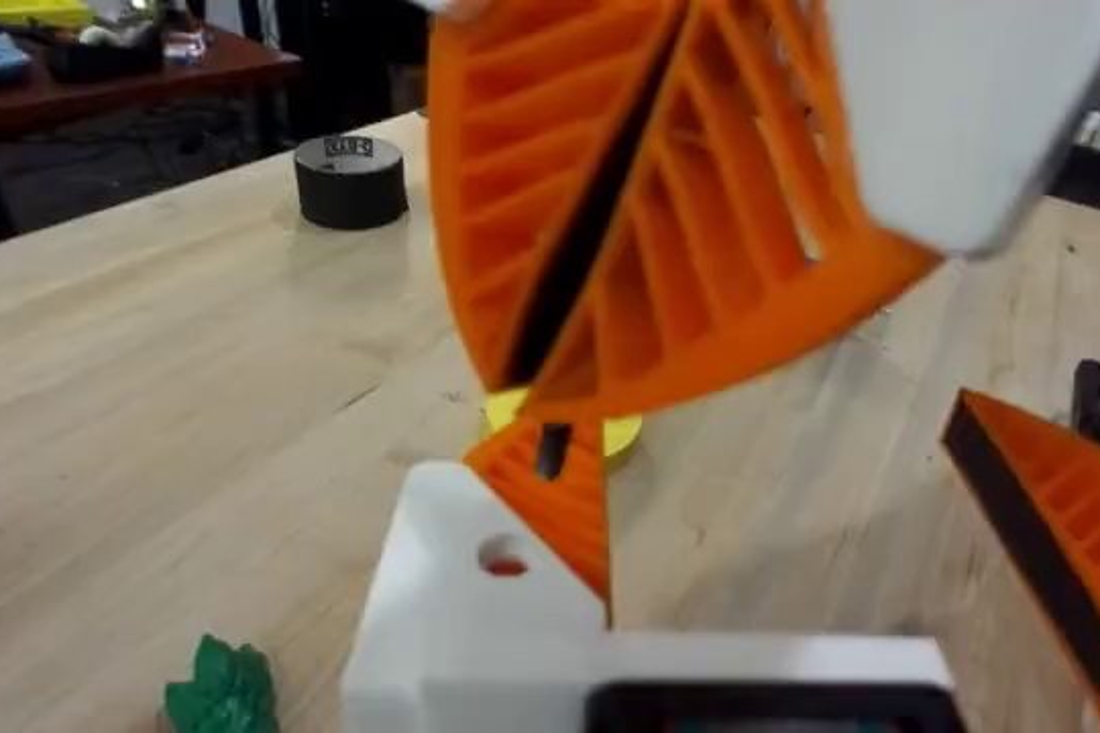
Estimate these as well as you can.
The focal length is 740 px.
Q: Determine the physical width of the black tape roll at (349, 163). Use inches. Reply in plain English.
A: The black tape roll at (349, 163) has a width of 3.2 inches.
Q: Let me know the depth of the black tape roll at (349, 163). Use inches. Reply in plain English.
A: The black tape roll at (349, 163) lies at roughly 23.5 inches from the camera.
